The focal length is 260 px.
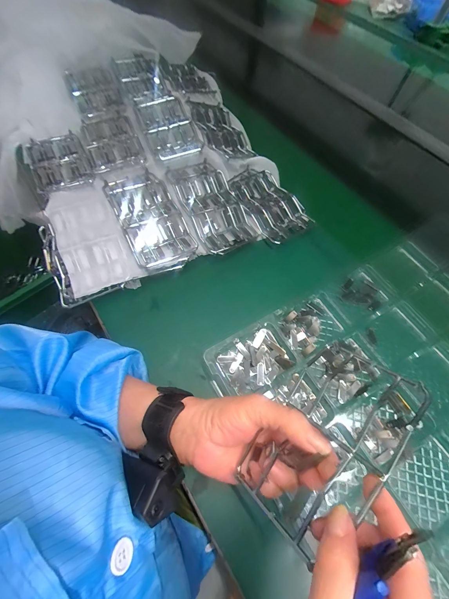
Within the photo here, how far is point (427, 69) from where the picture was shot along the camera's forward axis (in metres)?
1.003

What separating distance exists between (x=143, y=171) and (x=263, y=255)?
0.843ft

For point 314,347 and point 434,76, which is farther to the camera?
point 434,76

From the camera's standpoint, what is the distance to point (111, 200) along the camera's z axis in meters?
0.418

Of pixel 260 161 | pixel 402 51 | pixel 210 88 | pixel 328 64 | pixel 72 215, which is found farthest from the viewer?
pixel 328 64

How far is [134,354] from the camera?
0.312 m

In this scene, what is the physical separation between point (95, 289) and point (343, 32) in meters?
1.665

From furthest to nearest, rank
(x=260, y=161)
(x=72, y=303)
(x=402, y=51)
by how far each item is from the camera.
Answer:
1. (x=402, y=51)
2. (x=260, y=161)
3. (x=72, y=303)

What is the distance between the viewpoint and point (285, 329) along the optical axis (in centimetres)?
36.0

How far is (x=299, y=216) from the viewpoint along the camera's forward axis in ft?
1.490

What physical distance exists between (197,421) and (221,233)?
0.292 meters

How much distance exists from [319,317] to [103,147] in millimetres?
498

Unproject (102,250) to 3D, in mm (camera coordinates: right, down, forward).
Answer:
(-177, -71, 377)

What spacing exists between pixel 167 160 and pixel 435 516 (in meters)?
0.610

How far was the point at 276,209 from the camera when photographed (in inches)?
17.66

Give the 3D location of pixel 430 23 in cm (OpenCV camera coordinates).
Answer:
(70.3, -94.1, 88.6)

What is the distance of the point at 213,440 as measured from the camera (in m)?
0.215

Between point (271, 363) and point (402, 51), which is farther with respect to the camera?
point (402, 51)

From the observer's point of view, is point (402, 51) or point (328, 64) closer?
point (402, 51)

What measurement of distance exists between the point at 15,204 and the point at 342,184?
2.224 m

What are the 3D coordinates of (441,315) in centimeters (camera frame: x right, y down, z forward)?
(31.9, 2.4, 38.2)

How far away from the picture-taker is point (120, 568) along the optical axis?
18.7 cm

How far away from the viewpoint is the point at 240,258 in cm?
42.8
